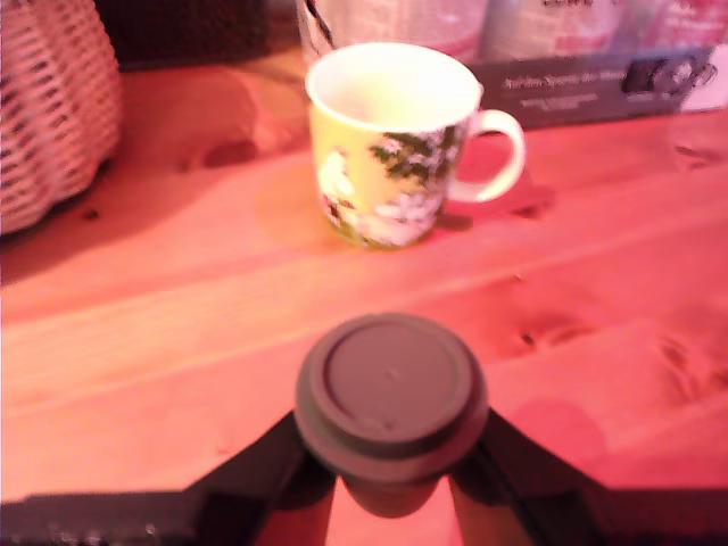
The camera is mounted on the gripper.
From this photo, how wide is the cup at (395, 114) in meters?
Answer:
Somewhere near 0.101 metres.
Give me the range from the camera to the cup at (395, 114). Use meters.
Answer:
Somewhere near 0.291 metres.
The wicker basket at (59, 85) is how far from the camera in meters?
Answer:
Approximately 0.245 metres.
